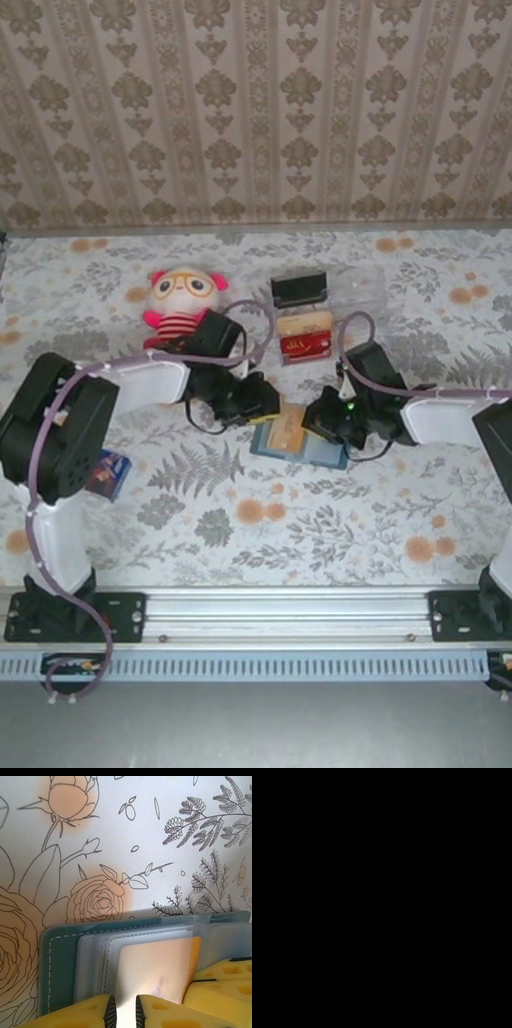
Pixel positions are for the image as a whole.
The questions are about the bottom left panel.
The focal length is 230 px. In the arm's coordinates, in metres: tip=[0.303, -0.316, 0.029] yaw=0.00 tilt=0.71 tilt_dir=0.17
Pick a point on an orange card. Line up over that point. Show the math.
Orange card: at (157, 973)
Going straight down, the gripper lands at: (112, 995)
Error right in the image: about 0.025 m
Error up in the image: about 0.001 m
Image right, in the arm's axes = (cos(yaw), sin(yaw)) = (cos(0.00), sin(0.00)) = (1.000, 0.000)
Image up, in the arm's axes = (-sin(yaw), cos(yaw)) = (0.000, 1.000)
Move = error right * image right + error up * image up = 0.025 * (1.000, 0.000) + 0.001 * (0.000, 1.000) = (0.025, 0.001) m
Goal = tip + move = (0.303, -0.316) + (0.025, 0.001) = (0.328, -0.315) m
Length of the move = sqrt(0.025^2 + 0.001^2) = 0.025 m
Already lined up (within 0.02 m)? 0.025 >= 0.02, so no
